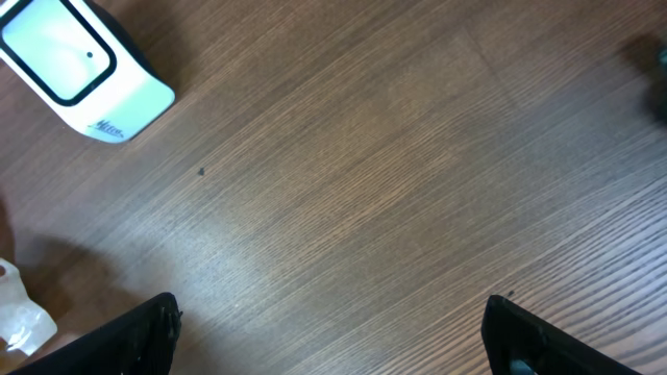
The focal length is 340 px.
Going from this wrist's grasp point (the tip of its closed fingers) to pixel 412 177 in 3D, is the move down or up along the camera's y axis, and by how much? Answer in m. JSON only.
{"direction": "up", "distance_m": 0.044}

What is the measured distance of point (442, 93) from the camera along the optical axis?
0.331 metres

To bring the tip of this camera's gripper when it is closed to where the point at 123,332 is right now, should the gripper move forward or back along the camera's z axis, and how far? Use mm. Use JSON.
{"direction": "back", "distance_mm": 24}

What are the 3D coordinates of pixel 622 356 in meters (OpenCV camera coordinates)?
(0.272, 0.159, 0.313)

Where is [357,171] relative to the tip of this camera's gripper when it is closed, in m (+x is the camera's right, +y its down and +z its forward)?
(0.028, -0.050, 0.245)

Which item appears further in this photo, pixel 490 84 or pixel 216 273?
pixel 216 273

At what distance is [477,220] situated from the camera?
32.7cm

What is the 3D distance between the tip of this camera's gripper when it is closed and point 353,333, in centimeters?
27.2

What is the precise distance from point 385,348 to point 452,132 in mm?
224

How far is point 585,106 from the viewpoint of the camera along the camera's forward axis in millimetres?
316

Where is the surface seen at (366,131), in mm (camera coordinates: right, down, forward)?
(36, -55, 339)

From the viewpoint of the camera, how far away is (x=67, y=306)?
0.377 metres

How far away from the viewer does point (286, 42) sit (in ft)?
1.145

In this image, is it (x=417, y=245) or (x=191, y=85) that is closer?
(x=417, y=245)

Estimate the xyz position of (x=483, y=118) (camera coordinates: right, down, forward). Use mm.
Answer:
(148, -66, 327)

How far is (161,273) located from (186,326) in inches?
2.49

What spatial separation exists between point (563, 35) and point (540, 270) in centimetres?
22.5

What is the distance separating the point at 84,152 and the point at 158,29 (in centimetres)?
16.0

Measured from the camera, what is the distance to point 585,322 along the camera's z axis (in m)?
0.316

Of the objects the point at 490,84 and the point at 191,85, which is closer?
the point at 490,84

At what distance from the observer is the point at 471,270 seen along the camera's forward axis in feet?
1.075

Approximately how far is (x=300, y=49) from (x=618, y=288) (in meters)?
0.383

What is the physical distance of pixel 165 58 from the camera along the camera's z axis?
0.364 meters

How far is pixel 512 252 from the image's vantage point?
1.061ft

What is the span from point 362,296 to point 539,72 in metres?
0.277
